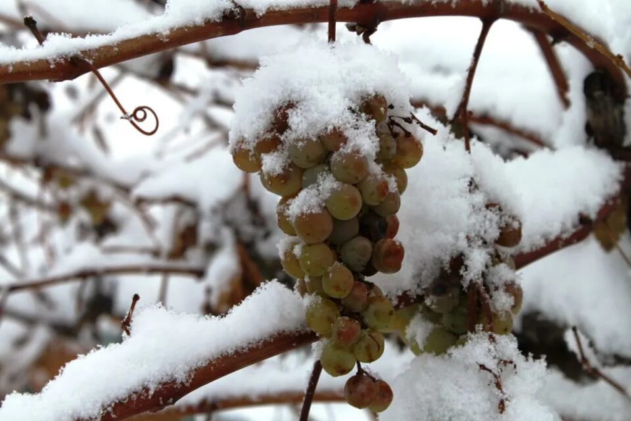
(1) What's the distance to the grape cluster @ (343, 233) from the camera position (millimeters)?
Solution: 332 millimeters.
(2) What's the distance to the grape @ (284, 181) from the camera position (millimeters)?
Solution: 332 millimeters.
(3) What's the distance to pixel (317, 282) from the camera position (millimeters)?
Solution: 334 millimeters.
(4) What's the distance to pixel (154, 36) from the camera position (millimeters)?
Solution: 339 millimeters.
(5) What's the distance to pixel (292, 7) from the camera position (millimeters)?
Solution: 353 millimeters.
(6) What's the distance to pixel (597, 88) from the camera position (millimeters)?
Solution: 485 millimeters.
